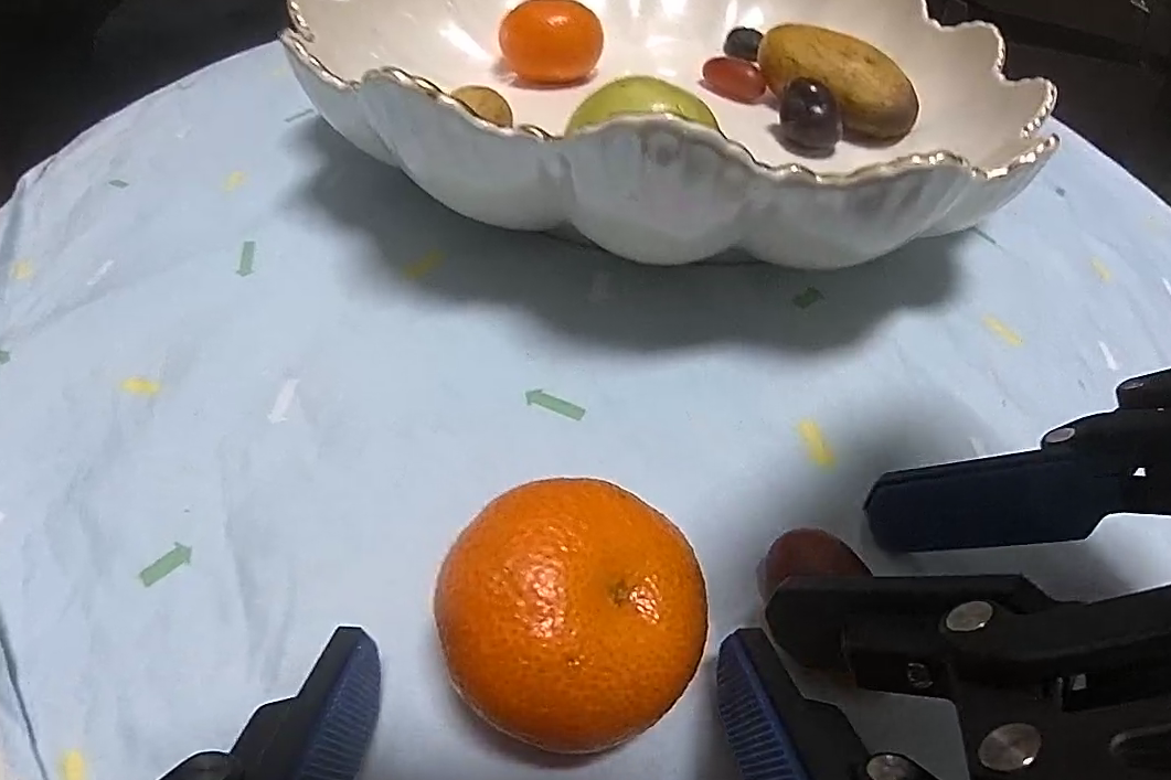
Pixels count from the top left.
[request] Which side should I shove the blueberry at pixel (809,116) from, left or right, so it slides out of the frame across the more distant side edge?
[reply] right
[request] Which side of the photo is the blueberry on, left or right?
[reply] right
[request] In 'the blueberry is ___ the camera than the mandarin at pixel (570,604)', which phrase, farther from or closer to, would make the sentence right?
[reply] farther from
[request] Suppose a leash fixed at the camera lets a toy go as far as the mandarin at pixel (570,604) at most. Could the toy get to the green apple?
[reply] no
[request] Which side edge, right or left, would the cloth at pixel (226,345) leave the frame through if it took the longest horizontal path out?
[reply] right
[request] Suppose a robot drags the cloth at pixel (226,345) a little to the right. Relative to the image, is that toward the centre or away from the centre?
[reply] toward the centre
